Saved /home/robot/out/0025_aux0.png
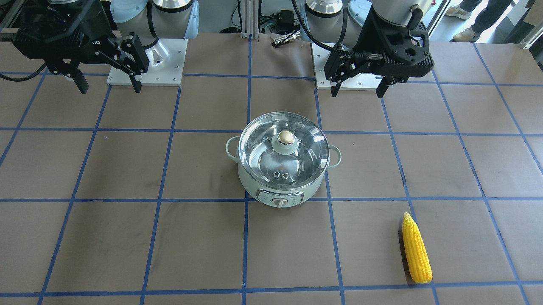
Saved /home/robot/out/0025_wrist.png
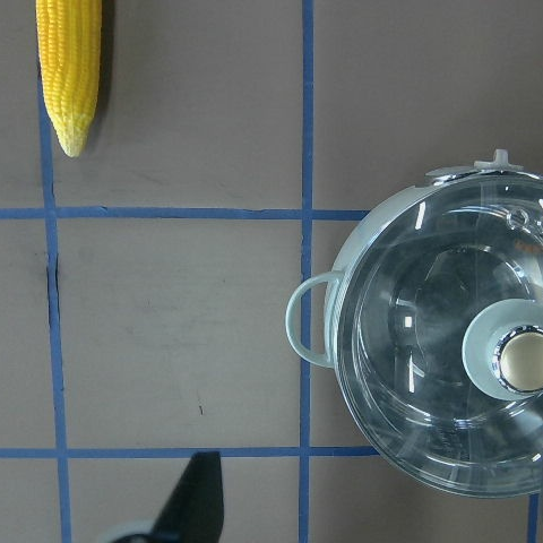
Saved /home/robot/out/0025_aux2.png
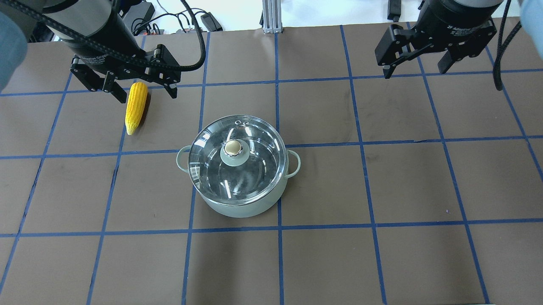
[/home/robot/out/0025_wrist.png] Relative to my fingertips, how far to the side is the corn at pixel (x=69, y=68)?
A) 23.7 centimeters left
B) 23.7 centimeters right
A) 23.7 centimeters left

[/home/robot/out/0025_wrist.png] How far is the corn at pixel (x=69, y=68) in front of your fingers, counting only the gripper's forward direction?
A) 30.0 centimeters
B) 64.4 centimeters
A) 30.0 centimeters

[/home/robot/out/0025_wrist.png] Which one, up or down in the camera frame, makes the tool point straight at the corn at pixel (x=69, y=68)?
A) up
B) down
A) up

